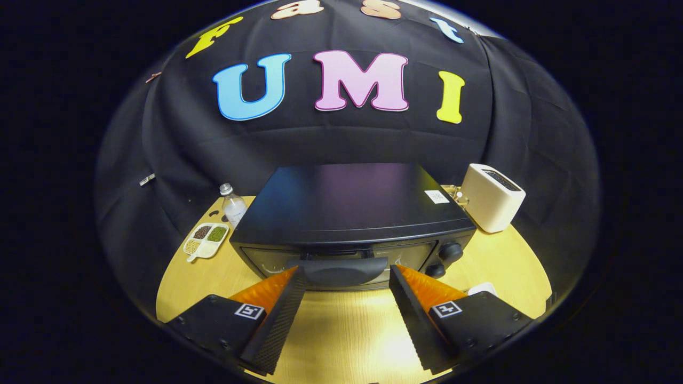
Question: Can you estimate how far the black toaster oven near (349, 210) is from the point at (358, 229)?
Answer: Straight line: 3.7 centimeters.

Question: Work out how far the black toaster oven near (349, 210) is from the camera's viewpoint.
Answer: Roughly 22.1 centimeters from the viewpoint.

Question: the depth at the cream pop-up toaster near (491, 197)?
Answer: Roughly 37.4 centimeters.

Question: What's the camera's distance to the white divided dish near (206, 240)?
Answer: I'd say 38.9 centimeters.

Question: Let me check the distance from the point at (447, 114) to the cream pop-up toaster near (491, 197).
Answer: Close to 46.8 centimeters.

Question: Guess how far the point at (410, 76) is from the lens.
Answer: It's roughly 47.5 centimeters from the lens.

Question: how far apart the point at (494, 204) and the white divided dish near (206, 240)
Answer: Around 85.3 centimeters, point to point.

